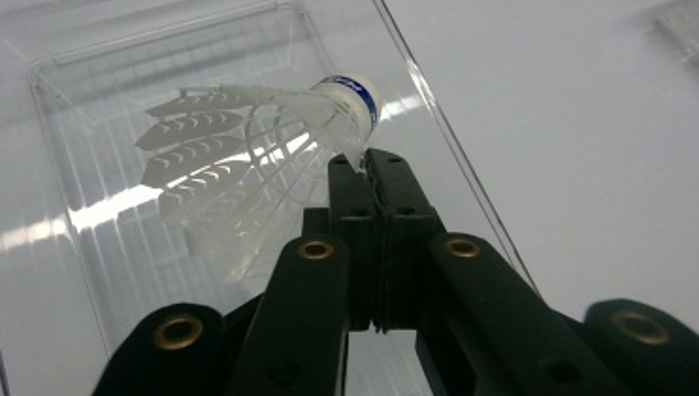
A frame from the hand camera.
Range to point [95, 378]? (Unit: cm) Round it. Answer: Roughly 17 centimeters
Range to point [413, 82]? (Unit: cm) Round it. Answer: Roughly 24 centimeters
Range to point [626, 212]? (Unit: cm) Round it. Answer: Roughly 24 centimeters
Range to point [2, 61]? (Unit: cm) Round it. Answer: Roughly 20 centimeters
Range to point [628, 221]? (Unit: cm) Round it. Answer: Roughly 24 centimeters
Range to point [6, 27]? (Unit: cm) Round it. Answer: Roughly 21 centimeters
